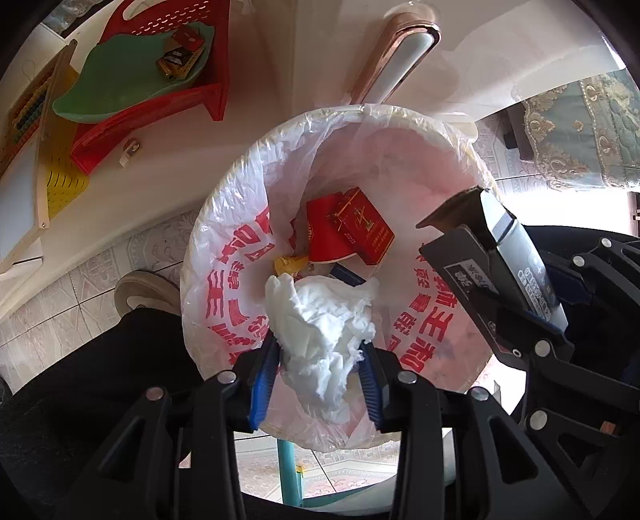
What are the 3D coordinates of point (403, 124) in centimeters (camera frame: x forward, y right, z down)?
(12.6, 5.3, -8.9)

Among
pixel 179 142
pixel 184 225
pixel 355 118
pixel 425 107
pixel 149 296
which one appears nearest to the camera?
pixel 355 118

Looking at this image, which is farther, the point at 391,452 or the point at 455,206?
the point at 391,452

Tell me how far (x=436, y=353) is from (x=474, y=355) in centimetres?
4.6

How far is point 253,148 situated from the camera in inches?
4.73

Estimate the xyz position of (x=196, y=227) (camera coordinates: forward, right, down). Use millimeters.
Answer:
(123, -67, -23)

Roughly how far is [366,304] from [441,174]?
0.418 ft

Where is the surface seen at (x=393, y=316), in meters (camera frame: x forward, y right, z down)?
(0.287, 0.094, 0.057)

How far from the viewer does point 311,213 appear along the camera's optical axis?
0.30m

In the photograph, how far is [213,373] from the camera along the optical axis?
0.454 ft

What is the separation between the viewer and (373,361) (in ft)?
0.28

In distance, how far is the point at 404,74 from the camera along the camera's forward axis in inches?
4.26

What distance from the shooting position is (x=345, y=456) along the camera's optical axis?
0.48 metres

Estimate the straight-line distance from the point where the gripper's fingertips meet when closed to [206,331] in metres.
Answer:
0.07

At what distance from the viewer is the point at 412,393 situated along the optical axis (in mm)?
66

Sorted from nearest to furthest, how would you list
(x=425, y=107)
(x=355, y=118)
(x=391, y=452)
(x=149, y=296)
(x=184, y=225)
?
(x=355, y=118), (x=425, y=107), (x=149, y=296), (x=184, y=225), (x=391, y=452)

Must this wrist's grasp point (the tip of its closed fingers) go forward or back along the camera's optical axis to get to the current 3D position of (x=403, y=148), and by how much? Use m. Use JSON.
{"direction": "forward", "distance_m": 0.025}

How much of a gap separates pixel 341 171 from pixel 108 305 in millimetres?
489

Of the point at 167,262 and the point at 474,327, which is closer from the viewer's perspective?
the point at 474,327

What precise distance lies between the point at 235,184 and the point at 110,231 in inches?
10.57

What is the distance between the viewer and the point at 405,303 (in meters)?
0.29

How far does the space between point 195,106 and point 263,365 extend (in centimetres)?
31.0

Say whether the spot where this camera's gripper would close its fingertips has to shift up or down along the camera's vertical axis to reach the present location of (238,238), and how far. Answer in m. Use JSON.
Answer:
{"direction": "up", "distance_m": 0.055}

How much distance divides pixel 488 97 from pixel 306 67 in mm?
209

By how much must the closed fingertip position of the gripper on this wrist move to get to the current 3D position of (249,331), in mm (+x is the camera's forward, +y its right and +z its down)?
(47, -51, 12)

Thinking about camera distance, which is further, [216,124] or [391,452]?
[391,452]

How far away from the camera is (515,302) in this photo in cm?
7.8
